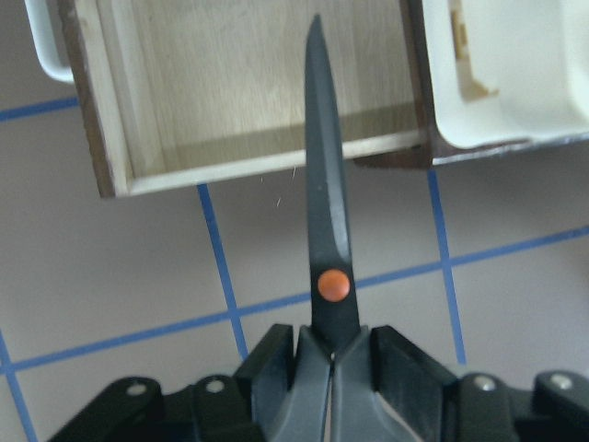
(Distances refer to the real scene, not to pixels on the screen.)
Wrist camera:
Query: Checking: how far is the spot at pixel (511,215) from the spot at pixel (430,250)? Use a full sentence.
Result: The actual distance between the spot at pixel (511,215) and the spot at pixel (430,250) is close to 9.9 centimeters.
Query: Seen from the camera, which is farther off, the spot at pixel (343,347) or the spot at pixel (511,215)? Use a full sentence.
Result: Of the spot at pixel (343,347) and the spot at pixel (511,215), the one farther from the camera is the spot at pixel (511,215).
Query: Tell me whether the spot at pixel (48,188) is closer to the camera than the spot at pixel (375,15).
Result: no
